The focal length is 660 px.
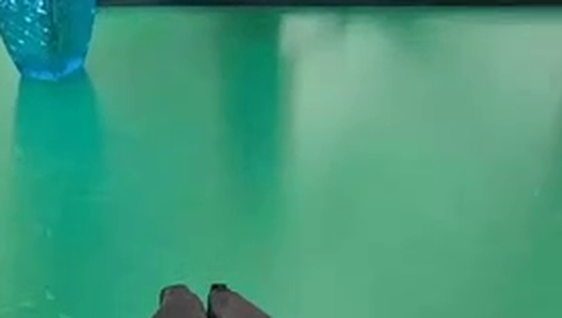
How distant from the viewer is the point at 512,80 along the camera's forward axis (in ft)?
1.816

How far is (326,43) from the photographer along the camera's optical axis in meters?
0.607

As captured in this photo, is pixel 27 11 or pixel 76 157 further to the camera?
pixel 27 11

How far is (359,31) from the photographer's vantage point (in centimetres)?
63.6

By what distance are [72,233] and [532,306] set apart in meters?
0.224

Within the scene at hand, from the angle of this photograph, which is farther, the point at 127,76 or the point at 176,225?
the point at 127,76

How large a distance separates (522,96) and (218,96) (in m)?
0.220

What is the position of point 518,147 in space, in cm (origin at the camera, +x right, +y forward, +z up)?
(14.5, 45.5, 0.6)

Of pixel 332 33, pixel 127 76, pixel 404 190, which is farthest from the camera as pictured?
pixel 332 33

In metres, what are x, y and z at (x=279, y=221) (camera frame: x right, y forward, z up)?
(-0.002, 0.362, -0.034)

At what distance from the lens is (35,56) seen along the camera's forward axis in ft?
1.633

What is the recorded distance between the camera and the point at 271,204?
14.81 inches

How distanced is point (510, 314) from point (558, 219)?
0.093m

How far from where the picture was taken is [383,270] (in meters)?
0.333

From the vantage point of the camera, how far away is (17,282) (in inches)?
11.82

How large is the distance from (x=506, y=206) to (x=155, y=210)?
192 mm

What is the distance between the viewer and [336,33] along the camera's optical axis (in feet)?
2.082

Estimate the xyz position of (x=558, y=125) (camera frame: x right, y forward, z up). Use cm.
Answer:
(18.1, 48.8, 2.1)

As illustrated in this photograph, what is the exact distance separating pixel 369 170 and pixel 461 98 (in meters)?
0.135

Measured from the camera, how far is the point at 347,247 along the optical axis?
0.346 metres

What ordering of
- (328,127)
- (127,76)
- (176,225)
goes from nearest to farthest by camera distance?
1. (176,225)
2. (328,127)
3. (127,76)

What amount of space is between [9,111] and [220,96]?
0.158 metres

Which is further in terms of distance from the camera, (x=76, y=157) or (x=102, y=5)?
(x=102, y=5)
